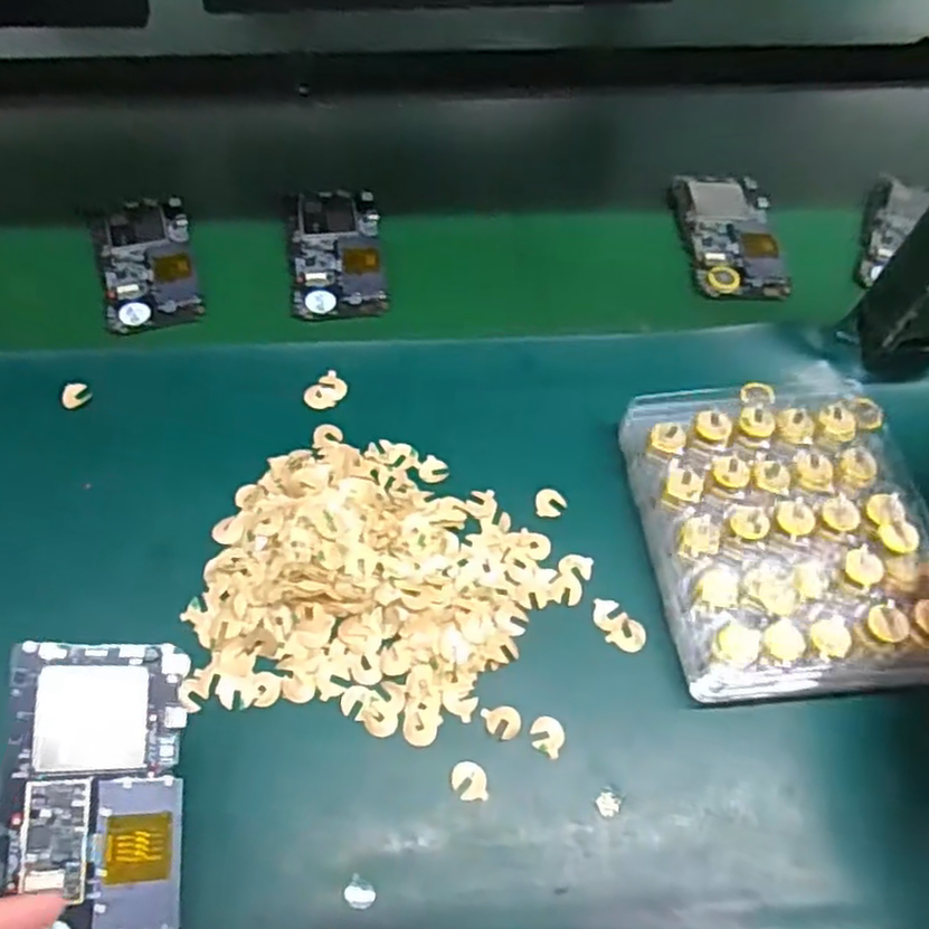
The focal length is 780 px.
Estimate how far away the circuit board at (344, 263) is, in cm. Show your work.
Endpoints: (337, 190), (337, 317)
Real size: about 8.9 cm
Size in pixels = 317 - 190 = 127 px
Distance from the camera = focal length * real size / size in pixels = 780 * 8.9 / 127 = 54.7 cm
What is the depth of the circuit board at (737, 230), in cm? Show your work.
Endpoints: (710, 177), (747, 299)
Real size: about 9.3 cm
Size in pixels = sqrt((747 - 710)^2 + (299 - 177)^2) = 127 px
Distance from the camera = focal length * real size / size in pixels = 780 * 9.3 / 127 = 57.1 cm
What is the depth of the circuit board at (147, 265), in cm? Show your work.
Endpoints: (134, 203), (157, 328)
Real size: about 8.9 cm
Size in pixels = sqrt((157 - 134)^2 + (328 - 203)^2) = 127 px
Distance from the camera = focal length * real size / size in pixels = 780 * 8.9 / 127 = 54.7 cm
